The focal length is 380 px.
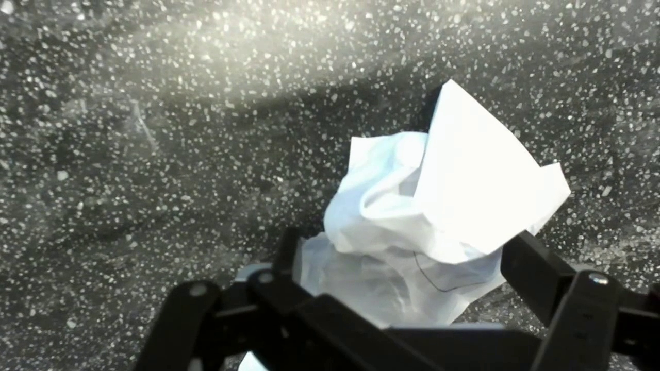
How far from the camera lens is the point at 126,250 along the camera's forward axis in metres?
0.19

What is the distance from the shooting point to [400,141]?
15.7 centimetres

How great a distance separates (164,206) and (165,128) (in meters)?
0.04

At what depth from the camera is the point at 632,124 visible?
0.18 m

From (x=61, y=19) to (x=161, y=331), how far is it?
0.15 m

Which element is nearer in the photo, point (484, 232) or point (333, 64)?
point (484, 232)

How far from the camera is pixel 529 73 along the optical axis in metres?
0.17

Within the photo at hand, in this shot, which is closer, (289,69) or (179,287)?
(179,287)

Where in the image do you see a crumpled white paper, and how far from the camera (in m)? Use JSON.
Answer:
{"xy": [438, 196], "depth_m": 0.142}

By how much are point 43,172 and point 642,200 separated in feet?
0.95

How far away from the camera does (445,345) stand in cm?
8.9

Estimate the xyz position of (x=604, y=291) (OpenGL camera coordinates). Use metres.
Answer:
(0.078, -0.030, -0.108)

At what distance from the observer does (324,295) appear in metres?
0.10

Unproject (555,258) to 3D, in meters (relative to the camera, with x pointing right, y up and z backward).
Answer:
(0.077, -0.024, -0.130)

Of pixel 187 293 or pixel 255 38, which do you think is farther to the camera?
pixel 255 38

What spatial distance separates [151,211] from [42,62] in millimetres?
79

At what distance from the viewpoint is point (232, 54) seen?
16.5 centimetres

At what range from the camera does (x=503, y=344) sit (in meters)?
0.09
